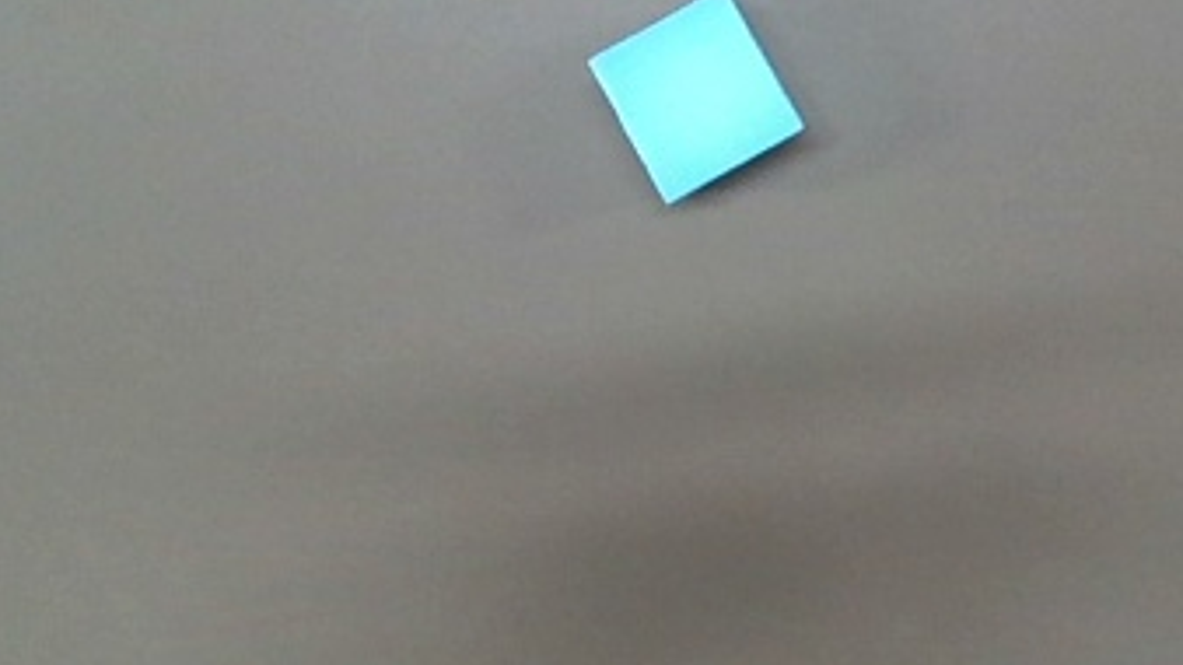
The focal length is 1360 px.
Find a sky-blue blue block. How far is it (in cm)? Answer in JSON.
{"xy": [698, 99], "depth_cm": 52.8}
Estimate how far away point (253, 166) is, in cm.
56.9
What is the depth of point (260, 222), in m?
0.57
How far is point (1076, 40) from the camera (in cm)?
55.8
